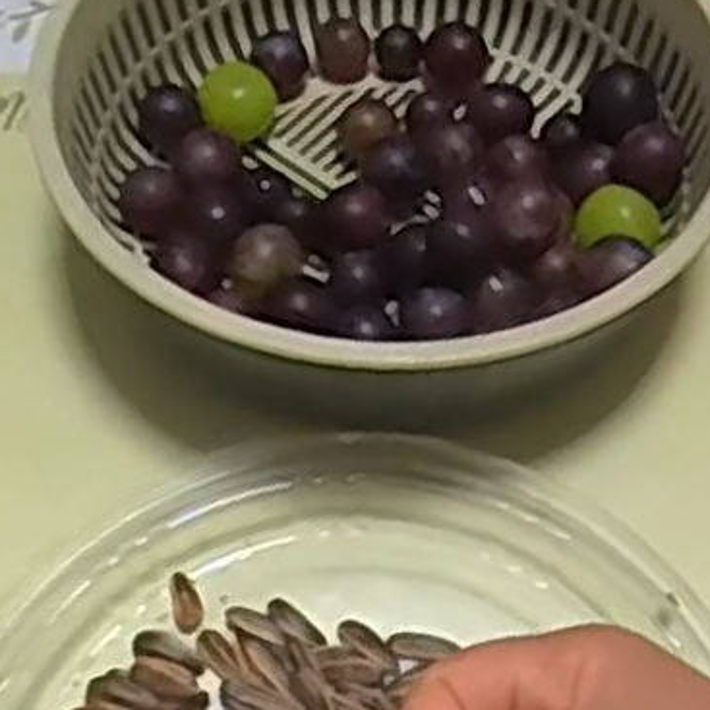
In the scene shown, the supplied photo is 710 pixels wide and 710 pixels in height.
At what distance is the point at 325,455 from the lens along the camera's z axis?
1.407 ft

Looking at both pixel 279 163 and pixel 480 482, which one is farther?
pixel 279 163

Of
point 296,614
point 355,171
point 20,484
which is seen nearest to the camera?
point 296,614

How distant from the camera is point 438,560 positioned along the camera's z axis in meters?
0.424

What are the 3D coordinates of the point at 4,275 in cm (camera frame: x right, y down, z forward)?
(-12.5, -2.8, 49.1)

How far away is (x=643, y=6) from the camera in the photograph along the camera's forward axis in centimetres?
48.5

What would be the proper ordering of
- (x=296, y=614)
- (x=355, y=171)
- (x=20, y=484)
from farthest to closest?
(x=355, y=171), (x=20, y=484), (x=296, y=614)

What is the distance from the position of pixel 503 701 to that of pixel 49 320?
0.767 ft

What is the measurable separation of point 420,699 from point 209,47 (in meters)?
0.294

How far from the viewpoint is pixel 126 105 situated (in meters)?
0.500

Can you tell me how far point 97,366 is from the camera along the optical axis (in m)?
0.467

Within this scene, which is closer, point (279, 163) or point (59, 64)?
point (59, 64)

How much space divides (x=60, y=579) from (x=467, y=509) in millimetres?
126

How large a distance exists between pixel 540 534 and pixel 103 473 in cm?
14.4

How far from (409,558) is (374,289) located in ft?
0.313

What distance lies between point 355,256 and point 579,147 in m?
0.093

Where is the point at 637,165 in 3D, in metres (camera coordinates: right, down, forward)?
(0.098, -0.065, 0.468)

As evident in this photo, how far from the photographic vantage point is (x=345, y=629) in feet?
1.336

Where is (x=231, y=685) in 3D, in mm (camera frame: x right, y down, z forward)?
(-36, 97, 395)

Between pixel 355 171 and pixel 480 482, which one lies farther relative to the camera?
pixel 355 171

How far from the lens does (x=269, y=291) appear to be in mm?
456

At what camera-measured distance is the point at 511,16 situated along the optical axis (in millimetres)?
533

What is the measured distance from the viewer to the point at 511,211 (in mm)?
447
